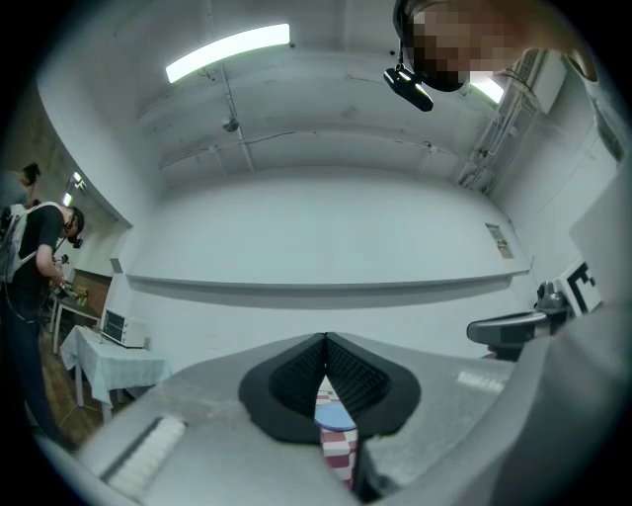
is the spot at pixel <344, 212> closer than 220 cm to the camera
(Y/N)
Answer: Y
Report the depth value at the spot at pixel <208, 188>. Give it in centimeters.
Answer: About 169.1 cm from the camera.
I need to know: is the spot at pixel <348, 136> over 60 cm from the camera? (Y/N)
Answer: Y
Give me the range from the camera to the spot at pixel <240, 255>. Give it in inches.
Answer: 44.9 in.
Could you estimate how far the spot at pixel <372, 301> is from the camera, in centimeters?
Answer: The depth is 110.2 cm.
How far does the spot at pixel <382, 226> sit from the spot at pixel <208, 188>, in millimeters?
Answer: The distance is about 2253 mm.
